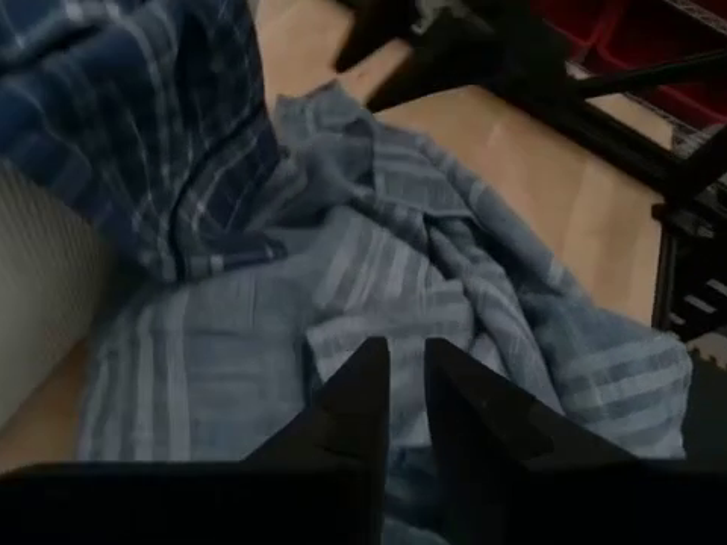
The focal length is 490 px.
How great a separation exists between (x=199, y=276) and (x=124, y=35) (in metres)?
0.11

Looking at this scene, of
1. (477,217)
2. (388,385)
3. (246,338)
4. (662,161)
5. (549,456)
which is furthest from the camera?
(662,161)

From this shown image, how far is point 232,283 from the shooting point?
0.778ft

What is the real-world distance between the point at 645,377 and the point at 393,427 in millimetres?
136

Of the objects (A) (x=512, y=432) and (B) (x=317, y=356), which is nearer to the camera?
(A) (x=512, y=432)

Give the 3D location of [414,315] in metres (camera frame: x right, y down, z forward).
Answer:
(0.027, 0.023, 0.258)

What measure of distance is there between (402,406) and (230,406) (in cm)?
7.7

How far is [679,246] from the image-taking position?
627 mm

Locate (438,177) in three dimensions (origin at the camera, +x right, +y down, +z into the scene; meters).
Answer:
(0.053, -0.067, 0.347)

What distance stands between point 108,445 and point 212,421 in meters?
0.05

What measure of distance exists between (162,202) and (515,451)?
21.4cm

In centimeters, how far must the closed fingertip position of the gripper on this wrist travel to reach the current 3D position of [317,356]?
13.0

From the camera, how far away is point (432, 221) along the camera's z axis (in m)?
0.34

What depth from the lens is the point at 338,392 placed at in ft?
0.25

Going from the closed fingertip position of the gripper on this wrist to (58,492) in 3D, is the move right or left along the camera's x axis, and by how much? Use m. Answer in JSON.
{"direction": "left", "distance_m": 0.032}

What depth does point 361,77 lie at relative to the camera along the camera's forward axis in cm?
58.8

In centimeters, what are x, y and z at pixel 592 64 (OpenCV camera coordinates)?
(82.5, -74.9, 175.8)

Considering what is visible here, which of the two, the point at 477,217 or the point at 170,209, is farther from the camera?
the point at 477,217

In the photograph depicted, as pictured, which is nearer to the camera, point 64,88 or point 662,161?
point 64,88

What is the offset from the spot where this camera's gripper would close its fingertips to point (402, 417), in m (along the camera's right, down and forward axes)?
(0.007, 0.046, 0.116)

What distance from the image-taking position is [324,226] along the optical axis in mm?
291

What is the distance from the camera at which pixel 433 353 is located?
98 mm

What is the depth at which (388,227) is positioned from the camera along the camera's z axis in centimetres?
32.2

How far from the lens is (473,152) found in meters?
0.58

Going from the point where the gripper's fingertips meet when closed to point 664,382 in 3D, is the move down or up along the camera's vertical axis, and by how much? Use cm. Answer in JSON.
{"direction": "down", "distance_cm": 3.6}

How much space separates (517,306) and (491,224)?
0.241 ft

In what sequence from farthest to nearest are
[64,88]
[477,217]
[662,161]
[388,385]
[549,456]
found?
1. [662,161]
2. [477,217]
3. [64,88]
4. [388,385]
5. [549,456]
